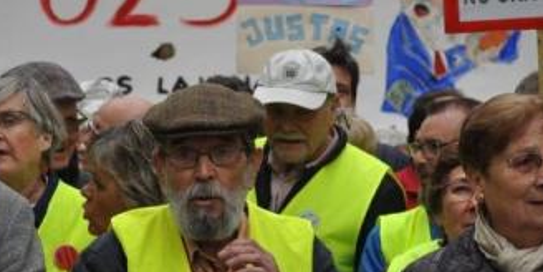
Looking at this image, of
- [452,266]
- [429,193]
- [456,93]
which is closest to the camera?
[452,266]

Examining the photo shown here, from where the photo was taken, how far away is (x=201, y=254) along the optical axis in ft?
30.2

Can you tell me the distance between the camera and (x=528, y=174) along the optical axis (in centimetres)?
859

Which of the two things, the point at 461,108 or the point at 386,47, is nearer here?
the point at 461,108

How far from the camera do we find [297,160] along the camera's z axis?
1260 centimetres

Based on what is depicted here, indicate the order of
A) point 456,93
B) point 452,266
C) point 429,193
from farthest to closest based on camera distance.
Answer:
point 456,93 → point 429,193 → point 452,266

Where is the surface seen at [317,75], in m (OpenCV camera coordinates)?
(0.16, -0.22, 12.85)

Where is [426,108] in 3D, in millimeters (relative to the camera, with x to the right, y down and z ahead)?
(559, -99, 12956)

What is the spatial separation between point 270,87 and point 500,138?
4302 millimetres

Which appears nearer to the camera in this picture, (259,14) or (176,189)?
(176,189)

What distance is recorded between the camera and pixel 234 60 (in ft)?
57.0

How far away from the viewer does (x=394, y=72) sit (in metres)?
17.3

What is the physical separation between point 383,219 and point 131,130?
94 cm

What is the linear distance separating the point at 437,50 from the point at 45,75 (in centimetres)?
345

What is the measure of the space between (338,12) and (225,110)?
26.7 feet

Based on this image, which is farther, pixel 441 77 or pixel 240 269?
pixel 441 77

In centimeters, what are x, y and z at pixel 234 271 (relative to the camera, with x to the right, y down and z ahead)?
(-9, 32, 861)

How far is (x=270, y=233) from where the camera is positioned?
9.21 metres

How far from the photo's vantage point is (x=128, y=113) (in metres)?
13.4

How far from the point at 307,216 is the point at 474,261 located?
366cm

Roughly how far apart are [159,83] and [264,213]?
8.02 metres

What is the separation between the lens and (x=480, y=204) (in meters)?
8.87

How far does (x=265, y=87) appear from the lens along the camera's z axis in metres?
13.0
